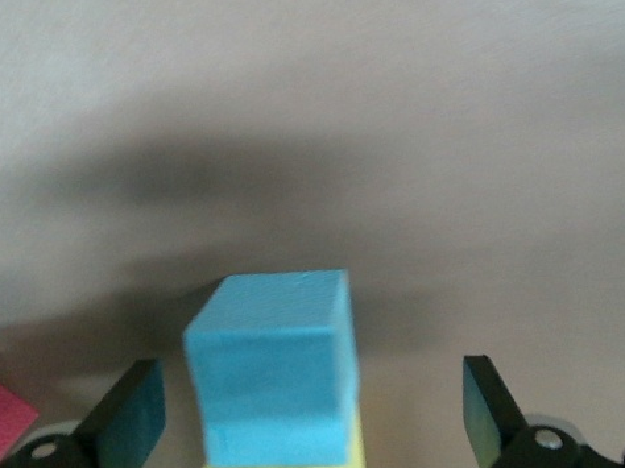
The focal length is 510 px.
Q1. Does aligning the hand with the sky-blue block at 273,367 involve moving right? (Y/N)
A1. N

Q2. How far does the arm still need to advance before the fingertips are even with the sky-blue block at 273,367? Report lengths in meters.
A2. 0.015

